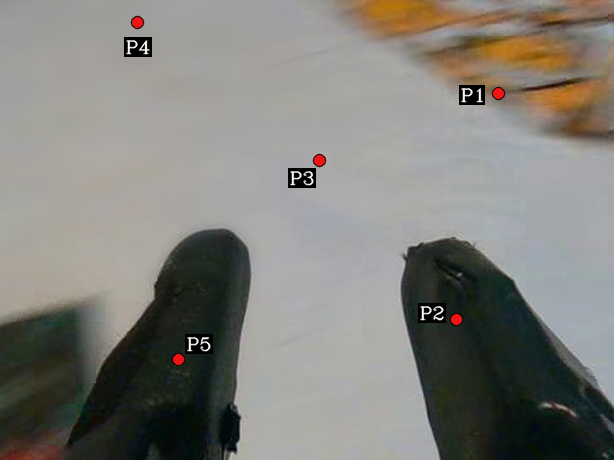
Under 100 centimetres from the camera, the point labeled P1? Yes
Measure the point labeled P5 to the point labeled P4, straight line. Approx. 79.9 centimetres
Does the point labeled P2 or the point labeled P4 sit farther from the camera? The point labeled P4
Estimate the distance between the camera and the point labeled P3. Approx. 45.9 centimetres
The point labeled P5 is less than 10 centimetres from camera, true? Yes
